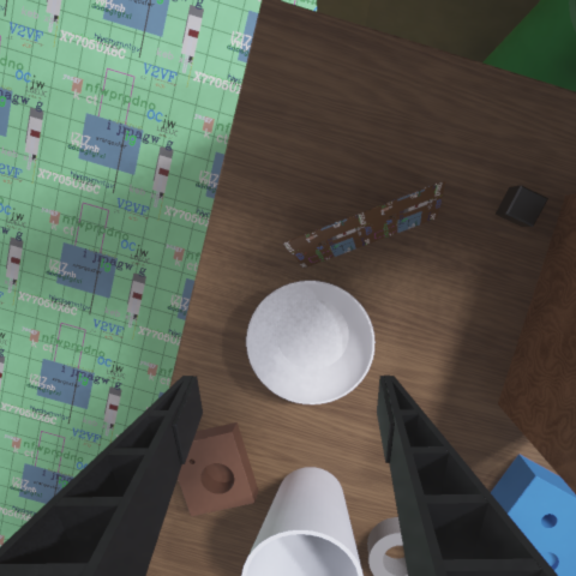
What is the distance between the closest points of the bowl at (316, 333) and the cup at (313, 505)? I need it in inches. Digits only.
2.8
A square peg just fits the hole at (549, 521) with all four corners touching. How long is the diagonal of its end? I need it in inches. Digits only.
0.5
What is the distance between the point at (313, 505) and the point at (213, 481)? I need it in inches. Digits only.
4.4
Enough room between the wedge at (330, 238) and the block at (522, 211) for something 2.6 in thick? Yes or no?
No.
